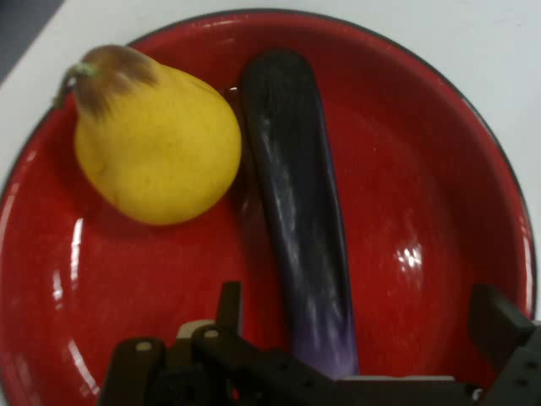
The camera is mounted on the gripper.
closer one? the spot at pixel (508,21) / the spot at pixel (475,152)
The spot at pixel (475,152).
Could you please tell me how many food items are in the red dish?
There are two food items in the red dish.
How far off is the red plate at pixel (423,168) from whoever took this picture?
~26.2 centimetres.
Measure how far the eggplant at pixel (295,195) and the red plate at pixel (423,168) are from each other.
~7.2 centimetres.
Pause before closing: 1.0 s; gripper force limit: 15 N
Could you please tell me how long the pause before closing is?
1.0 s
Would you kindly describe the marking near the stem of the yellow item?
A brownish patch
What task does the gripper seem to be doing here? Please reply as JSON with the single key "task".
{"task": "picking up or placing produce in a red dish"}
